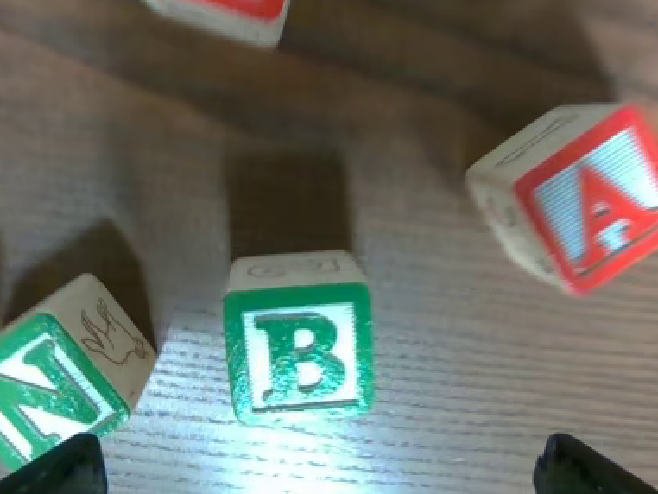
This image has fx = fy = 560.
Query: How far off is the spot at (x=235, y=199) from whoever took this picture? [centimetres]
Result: 13.8cm.
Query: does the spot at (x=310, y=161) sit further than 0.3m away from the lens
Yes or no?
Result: no
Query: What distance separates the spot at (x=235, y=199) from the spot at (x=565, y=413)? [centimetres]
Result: Around 11.0cm.
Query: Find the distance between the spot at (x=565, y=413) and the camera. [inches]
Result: I'd say 6.3in.
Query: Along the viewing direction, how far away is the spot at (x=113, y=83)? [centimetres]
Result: I'd say 13.0cm.
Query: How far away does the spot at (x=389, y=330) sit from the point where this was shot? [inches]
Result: About 5.9in.
